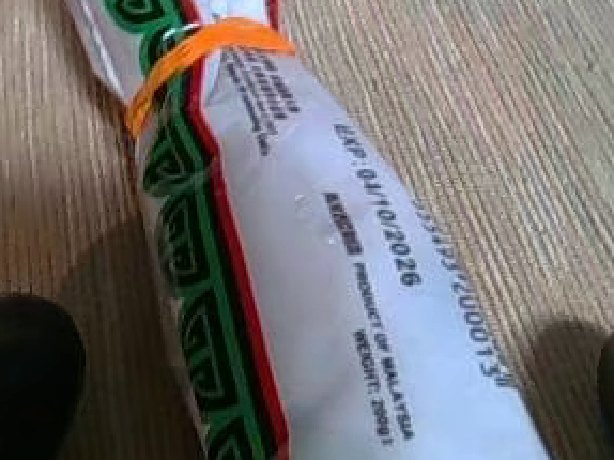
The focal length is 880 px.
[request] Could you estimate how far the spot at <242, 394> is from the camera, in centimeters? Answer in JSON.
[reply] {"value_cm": 8.7}
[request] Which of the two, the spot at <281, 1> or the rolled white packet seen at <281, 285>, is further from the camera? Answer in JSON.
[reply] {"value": "spot at <281, 1>"}
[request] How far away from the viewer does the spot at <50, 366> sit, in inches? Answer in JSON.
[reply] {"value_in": 3.5}
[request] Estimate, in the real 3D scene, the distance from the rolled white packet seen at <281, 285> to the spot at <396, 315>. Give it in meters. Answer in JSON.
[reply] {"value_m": 0.012}
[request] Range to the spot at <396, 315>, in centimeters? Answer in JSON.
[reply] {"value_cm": 8.6}
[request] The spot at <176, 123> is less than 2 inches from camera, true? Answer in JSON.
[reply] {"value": false}
